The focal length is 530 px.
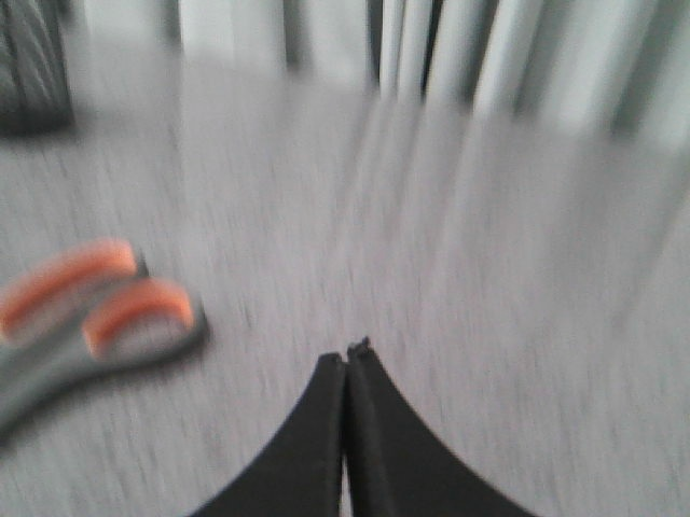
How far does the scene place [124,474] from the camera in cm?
16.7

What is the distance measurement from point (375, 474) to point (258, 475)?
15mm

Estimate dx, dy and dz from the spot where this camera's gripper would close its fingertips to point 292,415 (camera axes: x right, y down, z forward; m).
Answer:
(-0.010, -0.004, -0.031)

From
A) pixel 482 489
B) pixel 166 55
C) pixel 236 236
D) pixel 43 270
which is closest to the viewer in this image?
pixel 482 489

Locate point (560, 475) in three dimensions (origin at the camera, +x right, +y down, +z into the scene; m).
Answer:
(0.075, 0.082, 0.190)

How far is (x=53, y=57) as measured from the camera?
1.236 feet

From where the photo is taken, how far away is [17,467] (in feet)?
0.539

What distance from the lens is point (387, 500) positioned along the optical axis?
0.205ft

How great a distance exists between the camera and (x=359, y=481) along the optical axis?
88mm

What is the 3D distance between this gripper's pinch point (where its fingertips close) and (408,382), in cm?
10.9

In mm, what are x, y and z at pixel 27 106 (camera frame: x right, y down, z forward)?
(-220, -97, 365)

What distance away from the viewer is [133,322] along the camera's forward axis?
0.743 ft

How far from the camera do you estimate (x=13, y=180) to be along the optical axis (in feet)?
1.055

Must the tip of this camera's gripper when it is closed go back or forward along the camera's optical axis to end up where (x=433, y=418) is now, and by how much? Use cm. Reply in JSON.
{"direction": "forward", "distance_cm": 8.8}

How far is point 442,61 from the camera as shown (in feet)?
2.054

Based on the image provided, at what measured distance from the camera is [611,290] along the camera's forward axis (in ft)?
1.034

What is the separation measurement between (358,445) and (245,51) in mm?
619

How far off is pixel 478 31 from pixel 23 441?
58.7cm

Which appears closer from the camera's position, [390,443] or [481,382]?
[390,443]

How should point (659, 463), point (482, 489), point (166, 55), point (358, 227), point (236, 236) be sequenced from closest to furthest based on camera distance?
point (482, 489)
point (659, 463)
point (236, 236)
point (358, 227)
point (166, 55)

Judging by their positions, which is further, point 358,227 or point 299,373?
point 358,227

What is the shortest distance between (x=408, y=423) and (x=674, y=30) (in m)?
0.650

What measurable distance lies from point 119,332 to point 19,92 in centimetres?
23.5

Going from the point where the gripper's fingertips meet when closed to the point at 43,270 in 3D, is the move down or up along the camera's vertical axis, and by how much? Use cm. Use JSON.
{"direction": "up", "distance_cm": 2.1}

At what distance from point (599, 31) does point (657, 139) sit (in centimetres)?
14.7

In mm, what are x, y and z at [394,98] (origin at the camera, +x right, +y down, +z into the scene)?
(54, -178, 631)

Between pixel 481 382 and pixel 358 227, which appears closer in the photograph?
pixel 481 382
